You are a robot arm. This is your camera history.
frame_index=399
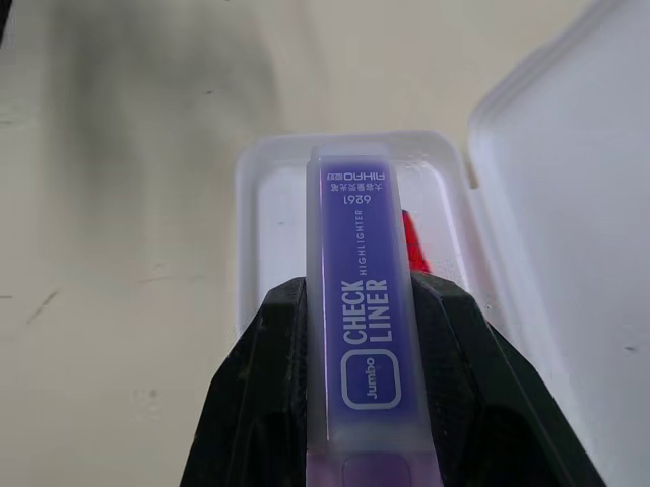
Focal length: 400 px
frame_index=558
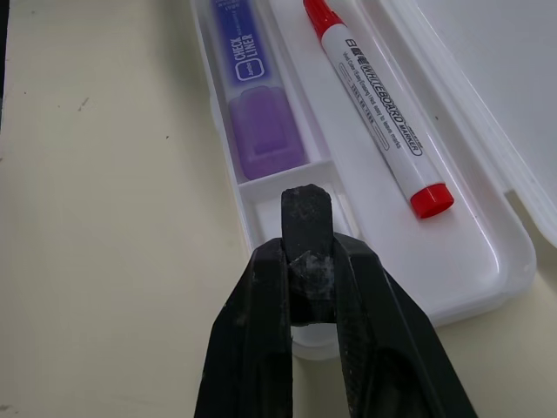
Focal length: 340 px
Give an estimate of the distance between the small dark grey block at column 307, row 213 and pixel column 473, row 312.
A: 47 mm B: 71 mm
B
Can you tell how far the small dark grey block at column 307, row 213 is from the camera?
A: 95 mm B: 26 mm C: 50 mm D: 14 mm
A
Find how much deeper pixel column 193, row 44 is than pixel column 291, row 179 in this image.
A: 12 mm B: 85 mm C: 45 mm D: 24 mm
C
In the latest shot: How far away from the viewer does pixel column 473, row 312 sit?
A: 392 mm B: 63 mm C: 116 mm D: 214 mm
C
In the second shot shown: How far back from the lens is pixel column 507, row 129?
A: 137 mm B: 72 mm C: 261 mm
A
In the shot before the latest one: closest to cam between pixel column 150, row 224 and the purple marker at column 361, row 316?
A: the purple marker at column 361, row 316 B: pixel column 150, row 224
A
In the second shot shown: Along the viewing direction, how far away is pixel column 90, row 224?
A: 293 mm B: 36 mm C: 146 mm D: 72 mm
C
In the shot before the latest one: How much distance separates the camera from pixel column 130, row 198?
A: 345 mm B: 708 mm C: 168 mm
C
